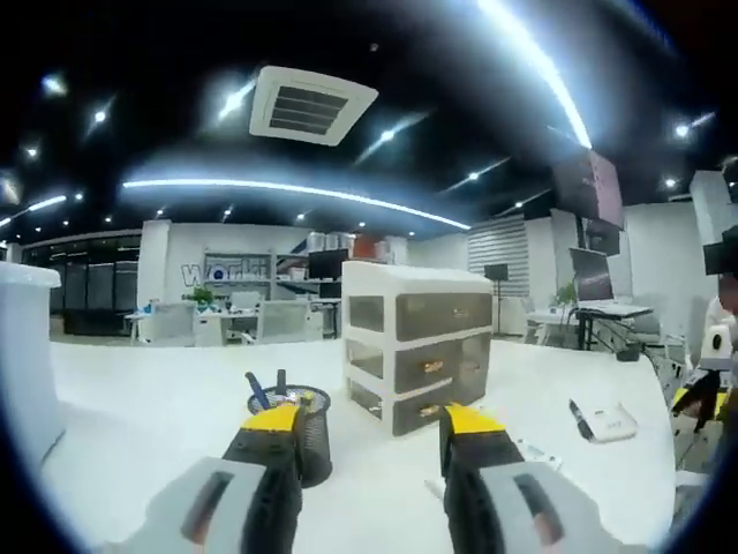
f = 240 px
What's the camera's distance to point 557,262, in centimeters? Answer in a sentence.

Seen from the camera, point 557,262 lies at a depth of 386.5 cm.

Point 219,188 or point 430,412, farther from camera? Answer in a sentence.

For point 219,188 versus point 430,412, the deeper object is point 219,188.

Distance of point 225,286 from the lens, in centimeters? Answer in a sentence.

The distance between the lens and point 225,286 is 425.8 cm.

